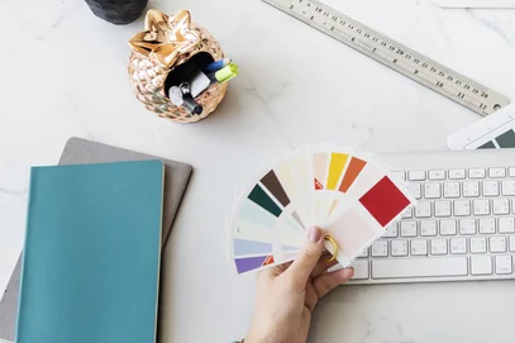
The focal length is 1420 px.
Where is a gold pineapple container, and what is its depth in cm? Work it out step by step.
Location: (171, 62)
Endpoints: (158, 10), (185, 122)
Apparent size = sqrt((185 - 158)^2 + (122 - 10)^2) = 115 px
True size ≈ 11.1 cm
Distance from the camera = focal length * true size / apparent size = 1420 * 11.1 / 115 = 137.1 cm
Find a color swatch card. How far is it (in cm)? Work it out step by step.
Location: (315, 203)
Endpoints: (230, 232), (400, 180)
Apparent size = sqrt((400 - 230)^2 + (232 - 180)^2) = 178 px
True size ≈ 16.5 cm
Distance from the camera = focal length * true size / apparent size = 1420 * 16.5 / 178 = 131.6 cm
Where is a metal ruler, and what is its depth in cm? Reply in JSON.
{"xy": [372, 43], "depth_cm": 147.1}
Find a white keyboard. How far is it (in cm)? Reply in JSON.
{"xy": [476, 218], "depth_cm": 137.6}
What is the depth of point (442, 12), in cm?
148.8
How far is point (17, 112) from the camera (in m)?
1.447
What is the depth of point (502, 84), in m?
1.448
